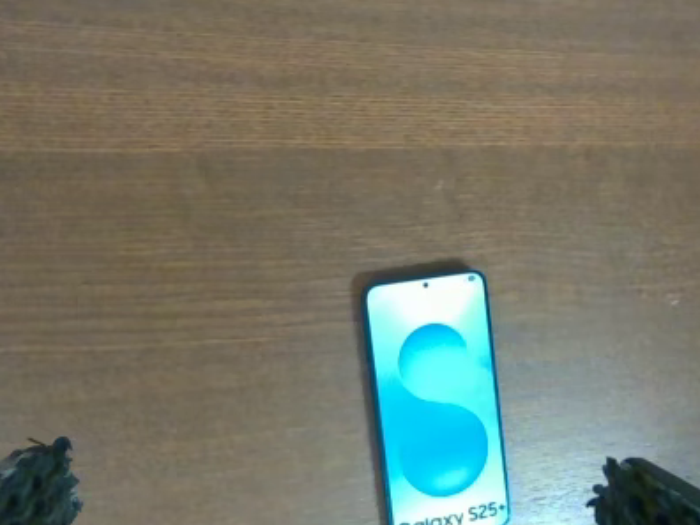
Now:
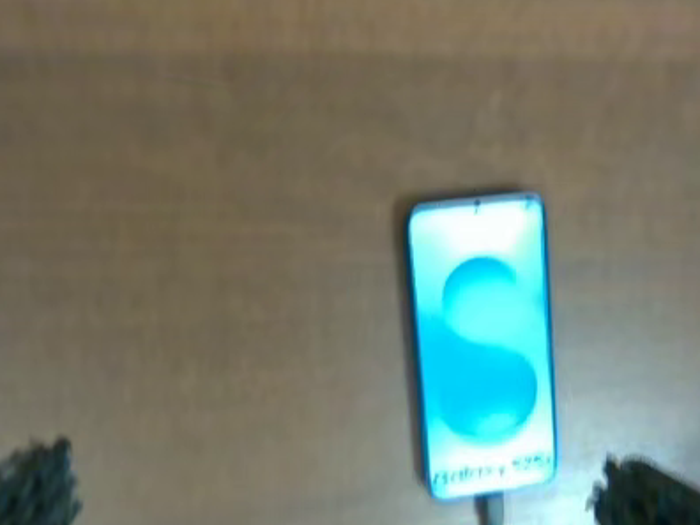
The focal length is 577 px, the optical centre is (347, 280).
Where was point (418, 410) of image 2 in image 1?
[380, 466]
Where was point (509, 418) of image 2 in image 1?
[464, 471]
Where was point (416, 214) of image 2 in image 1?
[372, 291]
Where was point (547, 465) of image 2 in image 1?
[500, 512]
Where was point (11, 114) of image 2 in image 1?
[6, 211]
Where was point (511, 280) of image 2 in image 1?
[460, 343]
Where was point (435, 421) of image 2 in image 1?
[397, 476]
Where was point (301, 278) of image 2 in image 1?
[270, 349]
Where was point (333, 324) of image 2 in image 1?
[300, 390]
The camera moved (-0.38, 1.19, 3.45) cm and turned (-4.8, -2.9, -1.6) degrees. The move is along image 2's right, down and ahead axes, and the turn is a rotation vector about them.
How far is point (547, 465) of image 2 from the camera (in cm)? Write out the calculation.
Match in image 1: (500, 512)
Lens distortion: small
With the camera's turn undone = (500, 512) rotated by (4.8, 2.9, 1.6) degrees = (521, 465)
Disparity in x = 521 - 547 = -26 px
Pixels from centre = 521 - 347 = 174 px
Depth = (focal length * move right - pixels from centre * move ahead) / disparity = (577 * (-0.38) - 174 * 3.45) / (-26) = (-219.26 - 600.3) / (-26) = -819.56 / (-26) = 31.5 cm
